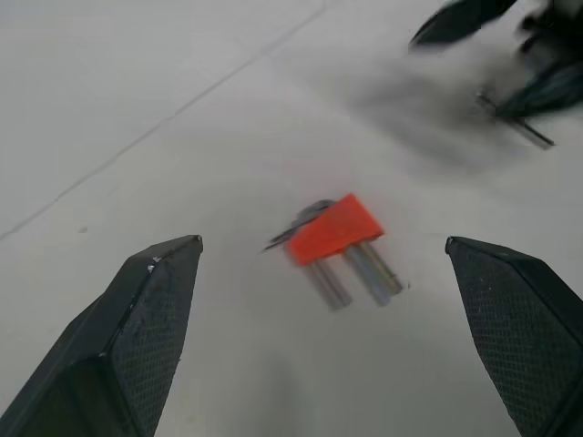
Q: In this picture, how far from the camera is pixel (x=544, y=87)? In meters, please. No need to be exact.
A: 0.19 meters.
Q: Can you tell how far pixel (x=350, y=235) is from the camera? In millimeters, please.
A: Depth: 183 millimeters.
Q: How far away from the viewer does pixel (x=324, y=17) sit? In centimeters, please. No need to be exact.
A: 31 centimeters from the camera.
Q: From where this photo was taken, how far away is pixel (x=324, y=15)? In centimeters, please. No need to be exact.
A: Pixel (x=324, y=15) sits about 31 centimeters away.
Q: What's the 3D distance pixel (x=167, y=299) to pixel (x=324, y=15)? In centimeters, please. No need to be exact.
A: That's roughly 31 centimeters.
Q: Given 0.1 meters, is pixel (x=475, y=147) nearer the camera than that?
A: No.
